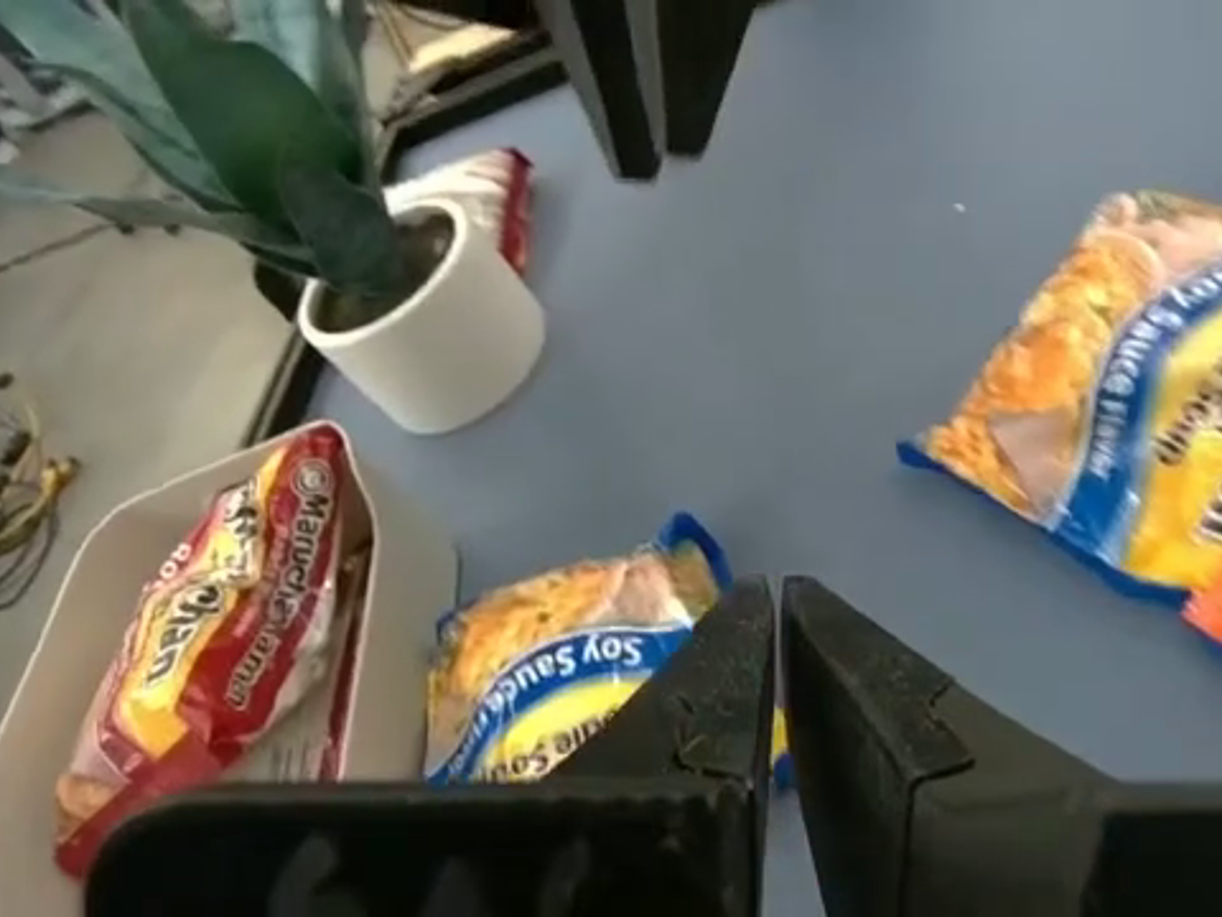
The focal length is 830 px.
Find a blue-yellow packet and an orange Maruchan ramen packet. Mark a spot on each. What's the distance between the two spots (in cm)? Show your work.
Blue-yellow packet: at (1182, 370), depth ≈ 24.1 cm
Orange Maruchan ramen packet: at (220, 663), depth ≈ 26.0 cm
Gap across the image ≈ 30.8 cm
Depth gap = 26.0 - 24.1 = 1.9 cm
Total distance = sqrt(gap across the image^2 + depth gap^2) = sqrt(30.8^2 + 1.9^2) = 30.9 cm
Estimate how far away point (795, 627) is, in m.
0.088
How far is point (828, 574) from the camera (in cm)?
29.1
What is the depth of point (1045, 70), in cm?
40.0
